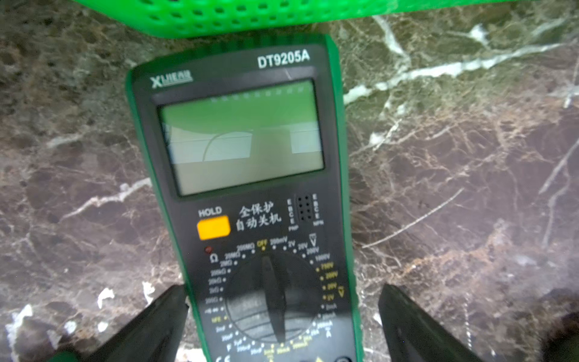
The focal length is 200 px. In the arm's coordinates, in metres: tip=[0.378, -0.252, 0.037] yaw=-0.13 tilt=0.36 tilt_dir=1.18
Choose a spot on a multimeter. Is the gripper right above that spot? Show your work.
Multimeter: at (241, 141)
Spot straight below the gripper: (283, 295)
Error right in the image ≈ -0.017 m
Error up in the image ≈ 0.066 m
Image right, in the arm's axes = (cos(yaw), sin(yaw)) = (cos(-0.13), sin(-0.13)) = (0.992, -0.130)
Image up, in the arm's axes = (-sin(yaw), cos(yaw)) = (0.130, 0.992)
Move = error right · image right + error up · image up = -0.017 · (0.992, -0.130) + 0.066 · (0.130, 0.992) = (-0.008, 0.068) m
New position = tip + move = (0.378, -0.252) + (-0.008, 0.068) = (0.370, -0.184) m
Distance to move = √((-0.008)² + 0.068²) = 0.068 m
Lined up (within 0.02 m)? 0.068 ≥ 0.02, so no
